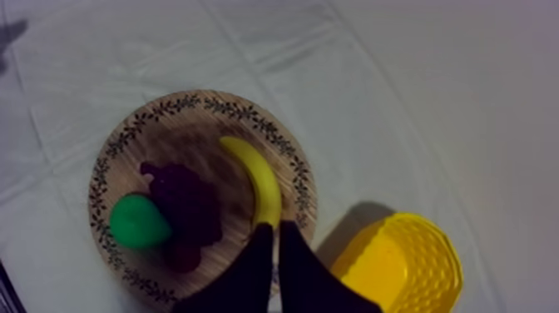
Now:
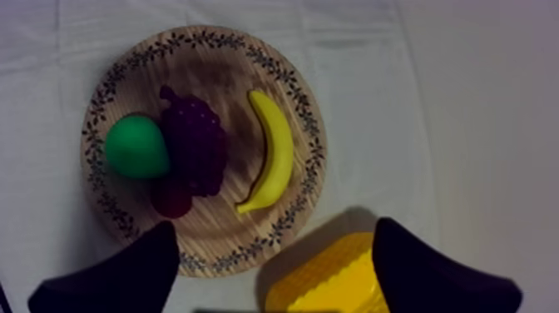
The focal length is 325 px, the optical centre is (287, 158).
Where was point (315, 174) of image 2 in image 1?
[306, 189]
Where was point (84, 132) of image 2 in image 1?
[92, 224]
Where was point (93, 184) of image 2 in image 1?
[114, 264]
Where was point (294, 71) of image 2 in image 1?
[252, 105]
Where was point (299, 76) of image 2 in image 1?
[258, 108]
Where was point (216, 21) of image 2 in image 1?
[168, 89]
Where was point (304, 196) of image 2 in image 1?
[303, 212]
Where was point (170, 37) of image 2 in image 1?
[134, 119]
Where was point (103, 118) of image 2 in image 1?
[104, 207]
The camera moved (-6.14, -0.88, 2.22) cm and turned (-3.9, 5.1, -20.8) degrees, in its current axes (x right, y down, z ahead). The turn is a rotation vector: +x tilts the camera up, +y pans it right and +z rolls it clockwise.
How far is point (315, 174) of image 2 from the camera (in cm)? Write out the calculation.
Match in image 1: (306, 189)
Lens distortion: small
Without the rotation = (306, 189) rotated by (3.9, -5.1, 20.8) degrees = (269, 167)
Shift in x = 269 - 315 = -46 px
Pixels from centre = 269 - 287 = -18 px
Depth = (focal length * move right - pixels from centre * move ahead) / shift = (325 * (-6.14) - (-18) * 2.22) / (-46) = (-1995.5 - (-39.96)) / (-46) = -1955.54 / (-46) = 42.5 cm
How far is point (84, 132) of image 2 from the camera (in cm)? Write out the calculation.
Match in image 1: (92, 224)
Lens distortion: too large to triangulate
Estimated depth ~ 30.7 cm
